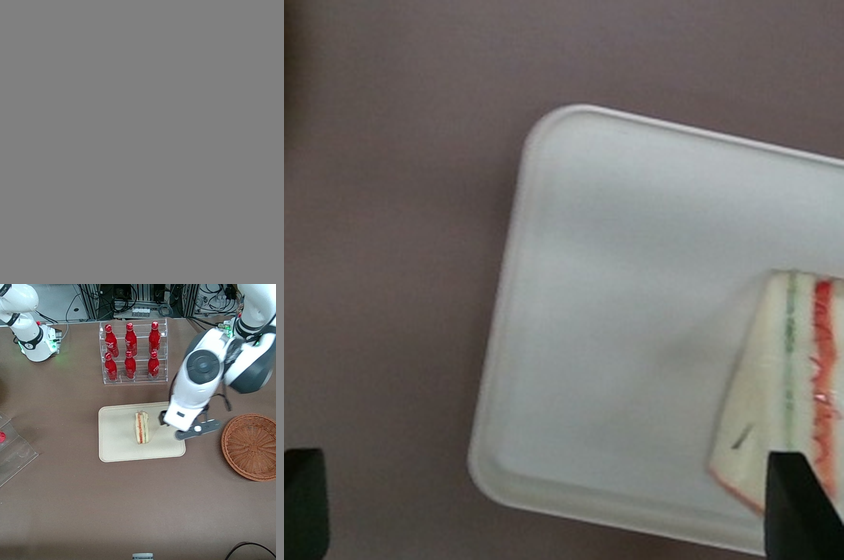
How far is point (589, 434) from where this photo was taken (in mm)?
489

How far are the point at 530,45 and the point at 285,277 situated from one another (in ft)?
0.691

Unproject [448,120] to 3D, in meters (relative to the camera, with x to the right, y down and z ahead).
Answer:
(-0.068, -0.094, 0.435)

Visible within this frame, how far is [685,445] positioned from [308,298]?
25.8 centimetres

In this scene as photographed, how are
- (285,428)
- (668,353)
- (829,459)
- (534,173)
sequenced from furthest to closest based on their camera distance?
(285,428), (668,353), (534,173), (829,459)

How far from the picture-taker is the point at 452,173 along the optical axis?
1.461 ft

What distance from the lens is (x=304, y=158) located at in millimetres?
449

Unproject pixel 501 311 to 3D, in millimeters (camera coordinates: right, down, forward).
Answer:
(-38, 19, 468)

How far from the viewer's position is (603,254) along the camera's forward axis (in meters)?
0.451

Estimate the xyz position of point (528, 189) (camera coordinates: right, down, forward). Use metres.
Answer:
(-0.021, -0.054, 0.440)

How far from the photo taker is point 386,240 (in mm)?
462

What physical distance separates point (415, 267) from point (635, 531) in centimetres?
23.1

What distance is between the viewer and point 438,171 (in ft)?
1.462

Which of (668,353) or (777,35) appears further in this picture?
(668,353)

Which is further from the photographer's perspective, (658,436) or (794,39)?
(658,436)

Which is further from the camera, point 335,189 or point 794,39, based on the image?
point 335,189

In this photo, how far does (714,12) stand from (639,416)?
0.253 m

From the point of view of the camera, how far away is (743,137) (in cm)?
42.4

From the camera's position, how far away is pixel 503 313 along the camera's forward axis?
0.468m

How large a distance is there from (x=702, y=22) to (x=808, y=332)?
189 millimetres

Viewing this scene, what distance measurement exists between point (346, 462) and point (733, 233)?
29.6 cm

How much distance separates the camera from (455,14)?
0.416 metres

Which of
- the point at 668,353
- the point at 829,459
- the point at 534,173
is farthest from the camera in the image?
the point at 668,353
